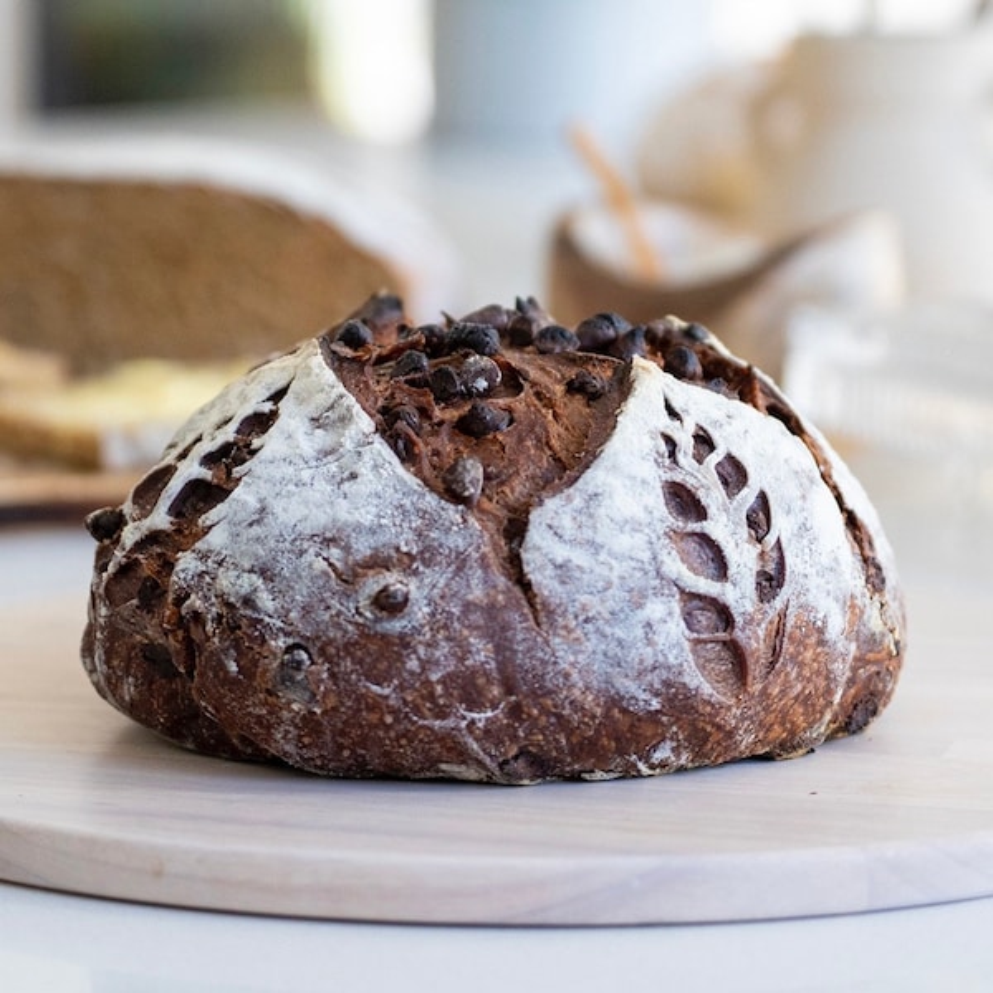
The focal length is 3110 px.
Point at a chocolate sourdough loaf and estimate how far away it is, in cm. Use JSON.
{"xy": [494, 560], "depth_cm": 72.9}
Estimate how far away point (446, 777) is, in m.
0.738
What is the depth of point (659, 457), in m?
0.747
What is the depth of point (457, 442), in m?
0.753
